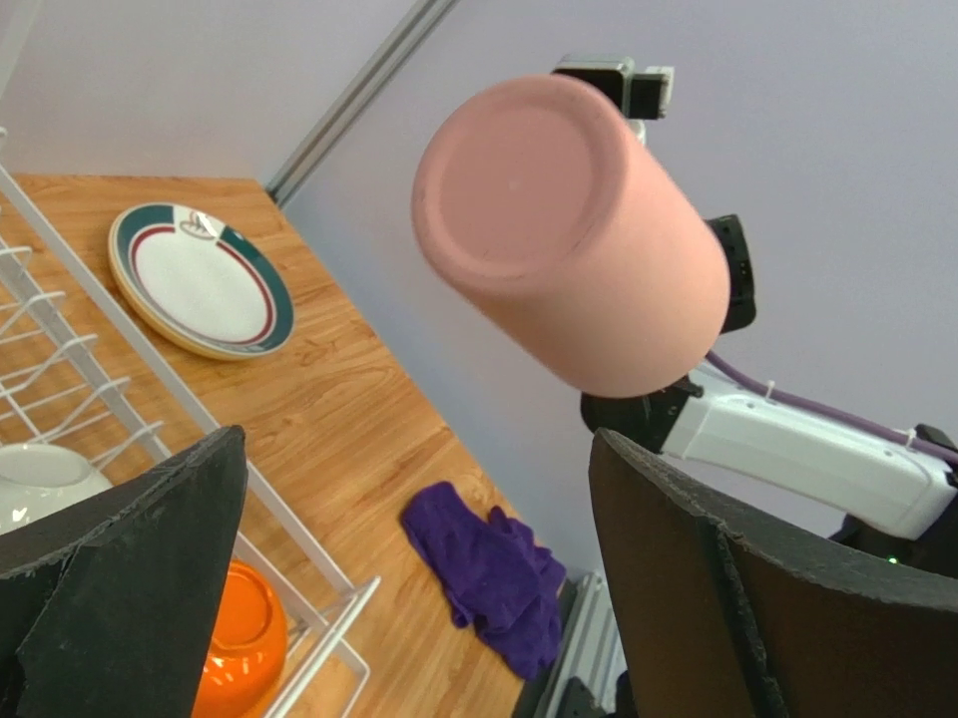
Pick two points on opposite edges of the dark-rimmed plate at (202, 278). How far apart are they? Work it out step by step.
Actual span ≈ 20.4 cm
Edge pixels: (110, 225), (288, 341)
Apparent span = √((288 - 110)² + (341 - 225)²) = 212 px
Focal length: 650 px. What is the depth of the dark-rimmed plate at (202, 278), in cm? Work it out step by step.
Depth = focal length × actual span / apparent span = 650 × 20.4 / 212 = 62.5 cm
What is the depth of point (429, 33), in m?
0.847
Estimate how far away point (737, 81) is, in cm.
71.9
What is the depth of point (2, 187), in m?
0.451
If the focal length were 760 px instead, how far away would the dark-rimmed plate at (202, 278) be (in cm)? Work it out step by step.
Depth = focal length × actual span / apparent span = 760 × 20.4 / 212 = 73.1 cm
